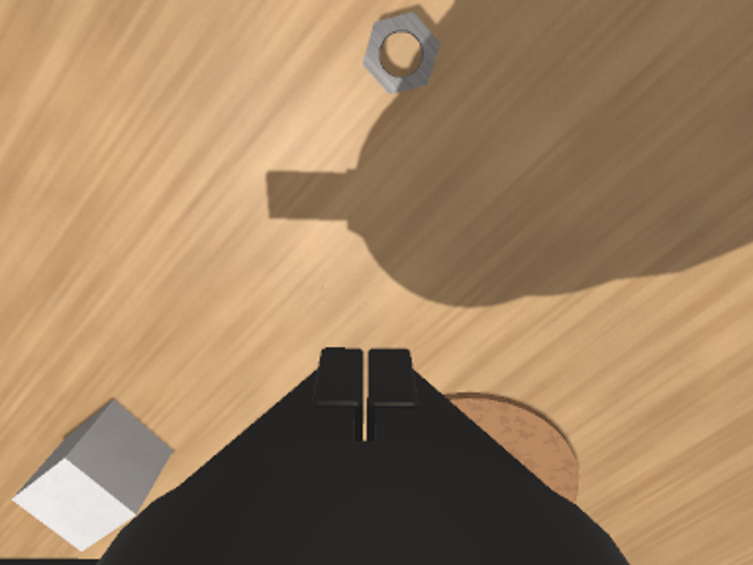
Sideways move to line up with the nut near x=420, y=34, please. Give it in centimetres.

The side-to-side move that centers the gripper on the nut near x=420, y=34 is 1.5 cm to the right.

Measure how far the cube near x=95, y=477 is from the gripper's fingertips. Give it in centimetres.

The cube near x=95, y=477 sits 12.9 cm from the gripper's fingertips.

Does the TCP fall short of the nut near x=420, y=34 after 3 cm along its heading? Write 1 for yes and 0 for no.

1

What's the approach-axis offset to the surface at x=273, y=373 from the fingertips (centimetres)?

Looking down the gripper's axis, the fingertips are behind the surface at x=273, y=373 by 7.4 cm.

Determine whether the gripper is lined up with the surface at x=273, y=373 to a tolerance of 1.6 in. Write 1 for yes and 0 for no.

0

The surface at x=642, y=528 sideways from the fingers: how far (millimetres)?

The TCP must translate sideways to align with the surface at x=642, y=528, by 119 mm to the right.

